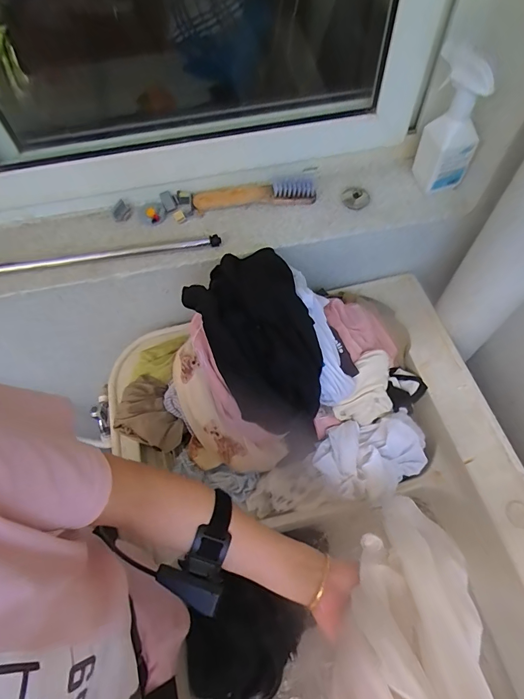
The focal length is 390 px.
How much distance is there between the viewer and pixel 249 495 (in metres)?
0.613

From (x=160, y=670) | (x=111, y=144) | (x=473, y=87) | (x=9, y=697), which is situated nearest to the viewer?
(x=9, y=697)

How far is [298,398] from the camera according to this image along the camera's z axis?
516 millimetres

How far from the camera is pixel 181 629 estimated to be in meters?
0.460

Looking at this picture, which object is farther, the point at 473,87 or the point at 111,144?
the point at 111,144

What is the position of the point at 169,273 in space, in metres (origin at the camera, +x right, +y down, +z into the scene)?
(-0.147, -0.121, 0.617)

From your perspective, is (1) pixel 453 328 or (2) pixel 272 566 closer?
(2) pixel 272 566

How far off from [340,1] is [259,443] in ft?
3.477

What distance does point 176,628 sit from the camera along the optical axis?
45.4 cm

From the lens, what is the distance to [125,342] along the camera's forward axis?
72.0 cm

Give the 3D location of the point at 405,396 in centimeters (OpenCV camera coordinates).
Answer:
(23.8, 7.8, 64.7)

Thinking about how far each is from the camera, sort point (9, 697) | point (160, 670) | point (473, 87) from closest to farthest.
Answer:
1. point (9, 697)
2. point (160, 670)
3. point (473, 87)

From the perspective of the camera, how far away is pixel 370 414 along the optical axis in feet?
2.062

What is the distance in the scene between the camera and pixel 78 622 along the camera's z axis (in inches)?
9.83

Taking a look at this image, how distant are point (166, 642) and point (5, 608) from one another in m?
0.293

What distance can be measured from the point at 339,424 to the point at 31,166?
0.591 m

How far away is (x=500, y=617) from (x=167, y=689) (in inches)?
20.90

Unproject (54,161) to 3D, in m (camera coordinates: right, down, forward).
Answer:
(-0.291, -0.264, 0.548)

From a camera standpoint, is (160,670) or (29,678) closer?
(29,678)

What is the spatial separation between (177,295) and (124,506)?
1.207 ft

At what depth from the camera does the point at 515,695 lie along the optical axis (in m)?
0.577

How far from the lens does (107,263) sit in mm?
603

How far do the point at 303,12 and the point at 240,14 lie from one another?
0.291 m
